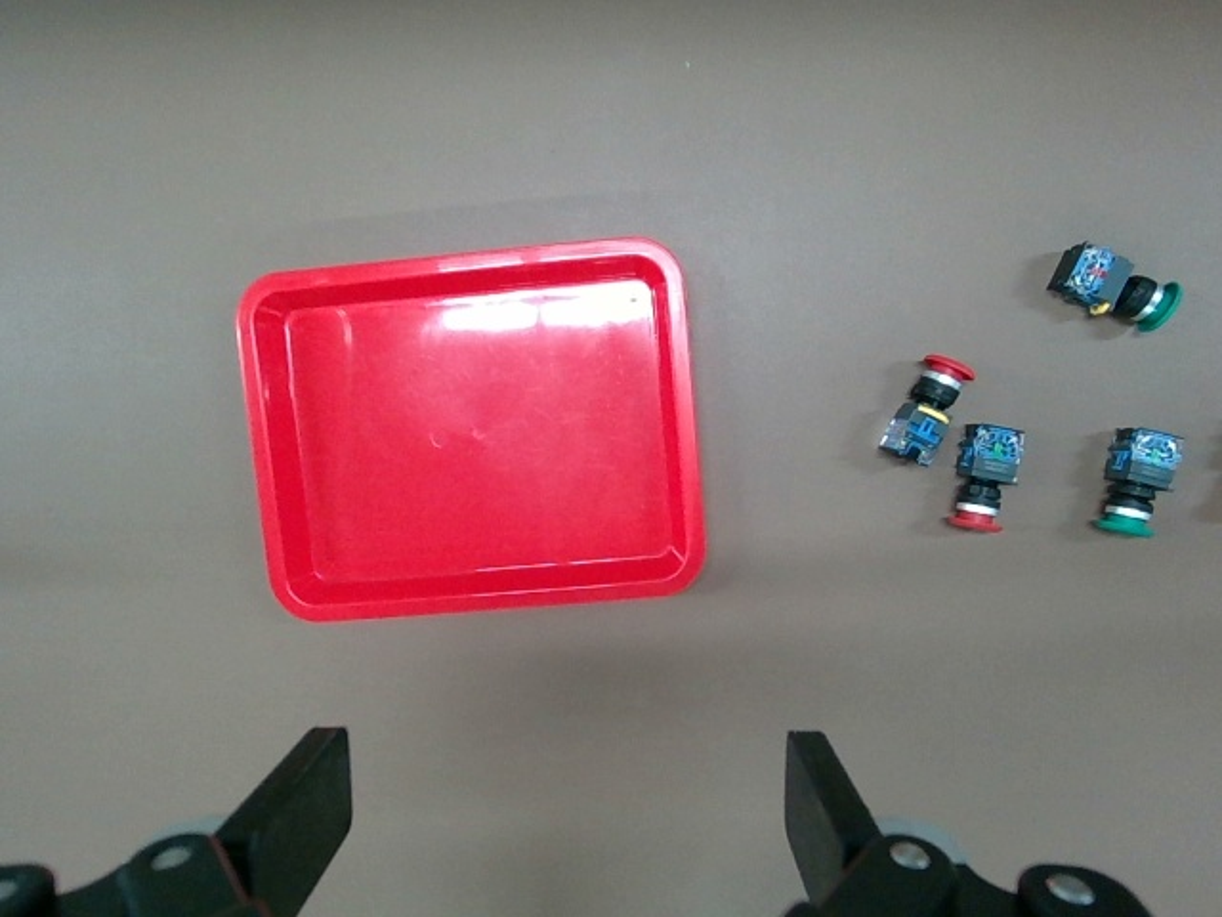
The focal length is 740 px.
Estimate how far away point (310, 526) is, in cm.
58.9
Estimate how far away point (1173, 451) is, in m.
0.53
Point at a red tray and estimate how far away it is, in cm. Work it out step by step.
Pixel: (270, 461)
Opposite edges: (252, 449), (695, 413)
Apparent span = sqrt((695 - 252)^2 + (449 - 413)^2) = 444 px
Real span ≈ 33.5 cm
Depth = focal length * real span / apparent span = 740 * 33.5 / 444 = 55.8 cm
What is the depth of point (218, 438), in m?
0.58
